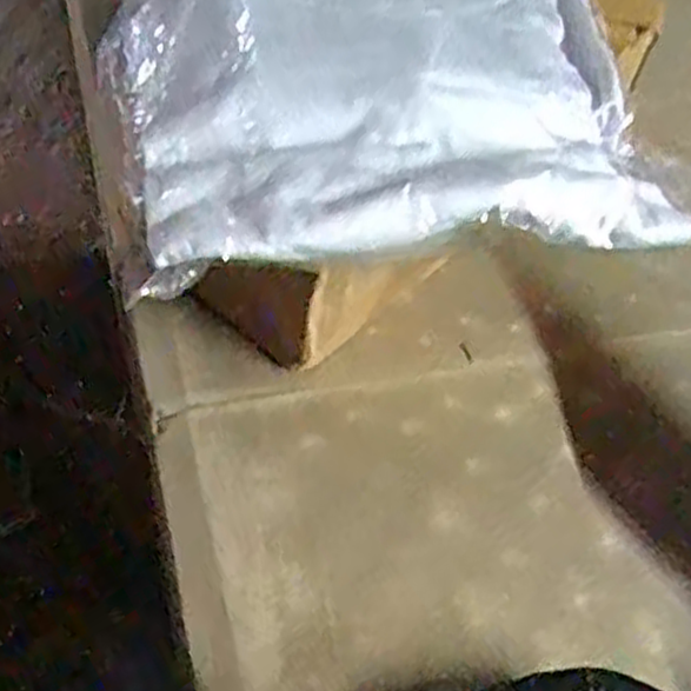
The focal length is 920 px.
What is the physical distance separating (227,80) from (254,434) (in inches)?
5.96

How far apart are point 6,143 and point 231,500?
0.391 meters

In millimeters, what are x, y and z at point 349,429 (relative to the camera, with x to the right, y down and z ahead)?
(1, 38, 413)

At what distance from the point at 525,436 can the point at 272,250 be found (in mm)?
179

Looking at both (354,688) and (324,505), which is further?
(324,505)

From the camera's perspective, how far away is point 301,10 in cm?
38.7

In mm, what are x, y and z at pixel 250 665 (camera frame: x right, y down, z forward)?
(-35, 119, 338)

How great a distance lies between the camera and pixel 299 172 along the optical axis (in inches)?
12.35

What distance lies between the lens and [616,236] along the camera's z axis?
32.2cm

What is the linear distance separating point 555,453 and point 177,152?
0.214 metres

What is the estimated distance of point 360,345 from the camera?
0.436 metres

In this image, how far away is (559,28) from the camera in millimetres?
431

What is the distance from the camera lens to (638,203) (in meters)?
0.325

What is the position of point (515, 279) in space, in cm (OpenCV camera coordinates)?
(8.5, -3.3, 47.2)

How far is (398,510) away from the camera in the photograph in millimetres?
392

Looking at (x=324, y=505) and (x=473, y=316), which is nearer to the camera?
(x=324, y=505)

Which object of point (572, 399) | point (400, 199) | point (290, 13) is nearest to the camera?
point (400, 199)

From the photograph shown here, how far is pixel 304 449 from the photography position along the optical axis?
0.405 meters

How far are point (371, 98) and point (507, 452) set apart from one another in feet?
0.548

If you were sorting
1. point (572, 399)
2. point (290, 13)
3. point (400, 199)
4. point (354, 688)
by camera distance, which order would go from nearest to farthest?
1. point (400, 199)
2. point (354, 688)
3. point (290, 13)
4. point (572, 399)

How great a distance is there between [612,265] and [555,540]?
16.8 cm

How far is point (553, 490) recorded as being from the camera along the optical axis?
40.7 cm

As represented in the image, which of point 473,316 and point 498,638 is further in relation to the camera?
point 473,316
